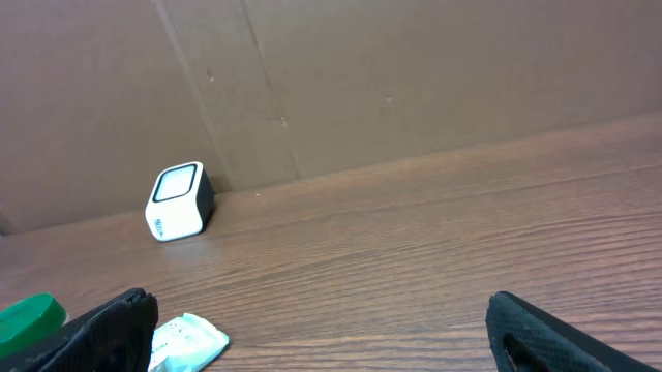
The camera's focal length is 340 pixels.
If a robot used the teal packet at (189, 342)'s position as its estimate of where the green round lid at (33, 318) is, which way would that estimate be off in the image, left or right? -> Right.
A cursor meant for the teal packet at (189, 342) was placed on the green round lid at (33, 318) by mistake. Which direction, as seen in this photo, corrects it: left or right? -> Right.
